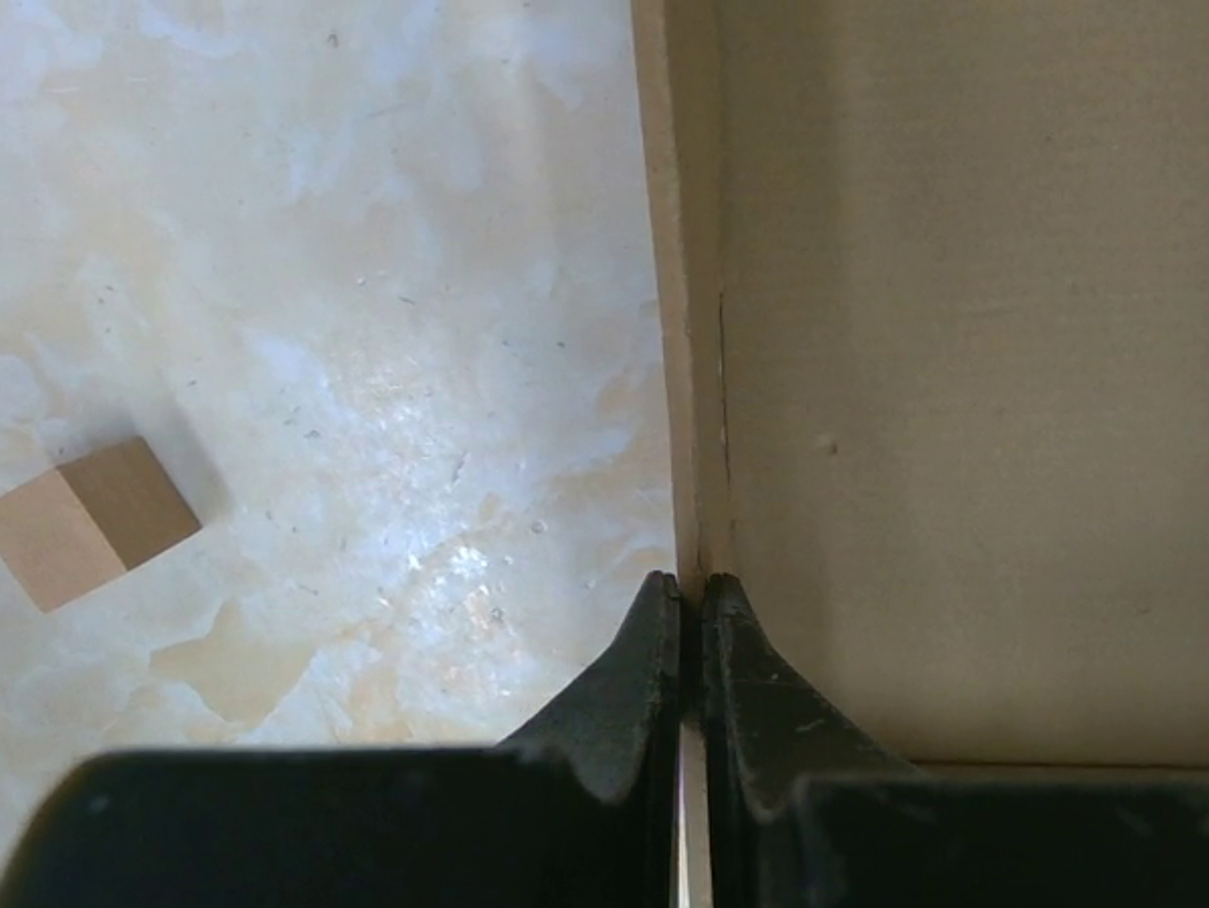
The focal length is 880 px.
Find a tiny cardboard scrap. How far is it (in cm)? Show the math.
Pixel: (100, 514)
Edges: (57, 468), (116, 576)
Size in pixels = √((116 - 57)² + (576 - 468)²) = 123 px
Actual size ≈ 2.4 cm
Depth = focal length · actual size / size in pixels = 880 · 2.4 / 123 = 17.2 cm
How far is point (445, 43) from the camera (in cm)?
16.8
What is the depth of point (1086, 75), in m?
0.158
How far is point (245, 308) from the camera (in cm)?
18.5
